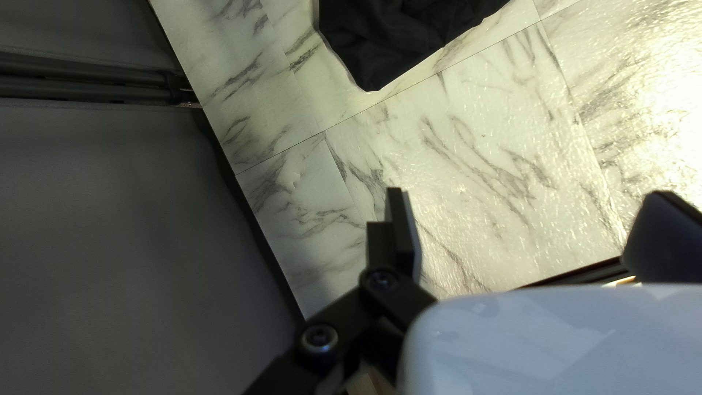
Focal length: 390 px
Estimate the distance between the camera and pixel (390, 377).
Options: 4.3 inches | 12.1 inches | 2.6 inches | 7.2 inches
4.3 inches
Could you figure out which of pixel (88, 240) and pixel (126, 23) is farther away?
Options: pixel (88, 240) | pixel (126, 23)
pixel (126, 23)
Say the depth of pixel (343, 319).
Options: 7.0 inches | 4.0 inches
4.0 inches
Say which is more distant from the camera: pixel (448, 73) or pixel (289, 342).
Options: pixel (448, 73) | pixel (289, 342)
pixel (289, 342)
